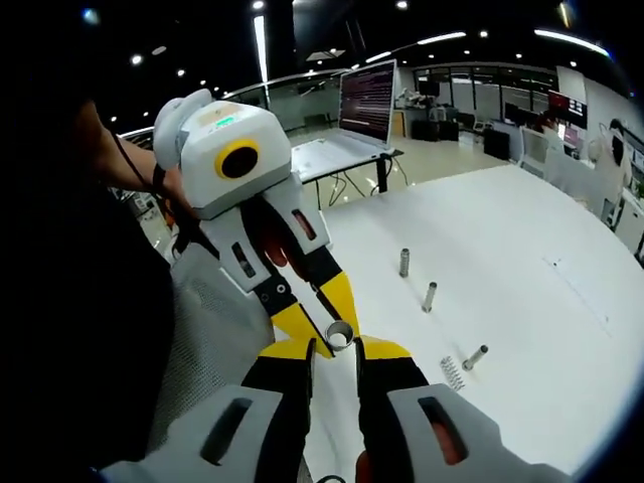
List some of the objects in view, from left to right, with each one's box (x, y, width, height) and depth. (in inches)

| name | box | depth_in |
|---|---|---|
| gray mesh chair | [148, 244, 127, 208] | 10.0 |
| computer monitor | [339, 60, 57, 89] | 19.2 |
| metal spring | [399, 249, 11, 29] | 12.9 |
| computer monitor | [418, 77, 22, 20] | 147.8 |
| silver metal pin | [422, 282, 16, 31] | 11.3 |
| metal spring | [440, 356, 25, 35] | 8.4 |
| silver metal pin | [462, 345, 26, 26] | 8.0 |

